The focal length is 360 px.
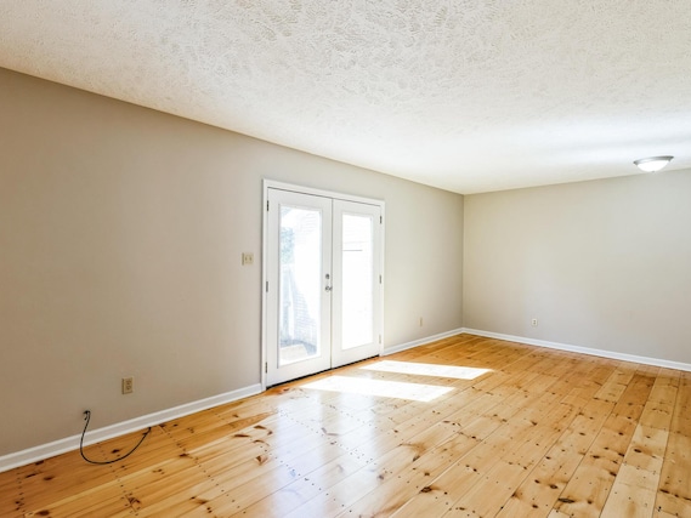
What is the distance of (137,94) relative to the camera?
2557mm

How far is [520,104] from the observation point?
2721 mm

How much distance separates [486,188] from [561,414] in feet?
12.2

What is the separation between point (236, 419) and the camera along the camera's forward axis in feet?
9.77

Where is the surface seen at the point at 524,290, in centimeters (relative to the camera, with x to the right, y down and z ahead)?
(286, 51, 582)

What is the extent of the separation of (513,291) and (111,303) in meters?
5.58

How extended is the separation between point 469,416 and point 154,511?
2.44m

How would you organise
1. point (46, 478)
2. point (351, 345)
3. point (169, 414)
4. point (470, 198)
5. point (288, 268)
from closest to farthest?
point (46, 478) → point (169, 414) → point (288, 268) → point (351, 345) → point (470, 198)

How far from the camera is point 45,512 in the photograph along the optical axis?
1852 millimetres

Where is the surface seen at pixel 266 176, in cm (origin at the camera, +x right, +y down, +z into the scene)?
(-81, -84, 360)

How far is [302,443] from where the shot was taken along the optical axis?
261 cm

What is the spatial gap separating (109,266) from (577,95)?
3602 mm

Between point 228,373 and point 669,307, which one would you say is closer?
point 228,373

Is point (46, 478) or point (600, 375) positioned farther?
point (600, 375)

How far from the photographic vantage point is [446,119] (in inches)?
118

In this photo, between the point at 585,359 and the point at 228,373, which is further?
the point at 585,359

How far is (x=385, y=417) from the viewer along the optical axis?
306cm

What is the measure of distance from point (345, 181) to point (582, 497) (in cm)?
355

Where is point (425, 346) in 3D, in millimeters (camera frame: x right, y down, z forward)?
(1213, 1335, 5484)

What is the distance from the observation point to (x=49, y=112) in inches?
93.6

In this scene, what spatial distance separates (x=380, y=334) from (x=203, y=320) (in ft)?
8.29

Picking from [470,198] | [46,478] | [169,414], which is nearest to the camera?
[46,478]

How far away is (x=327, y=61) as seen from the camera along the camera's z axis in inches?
82.8
